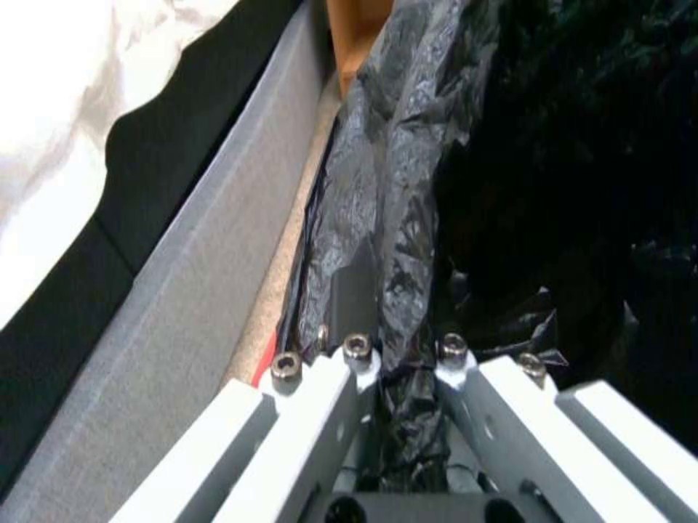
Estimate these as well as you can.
In the real scene, pixel <67, 226> and pixel <234, 334> are separated by 30.9 cm, point to point.
From the camera's viewpoint, the closer of pixel <67, 226> and pixel <219, 157> is pixel <67, 226>.
Pixel <177, 80> and pixel <260, 83> are 23.9 cm apart.
The distance from the camera to pixel <50, 23> is 25.4 cm.
Judging by eye, pixel <221, 330> is 53.6 cm from the camera.
In this image, the depth of pixel <177, 80> is roughly 48.2 cm.
The z-distance from the camera to pixel <234, 334> is 56.6 cm.
The estimated depth of pixel <260, 83> from the camera is 70.1 cm.
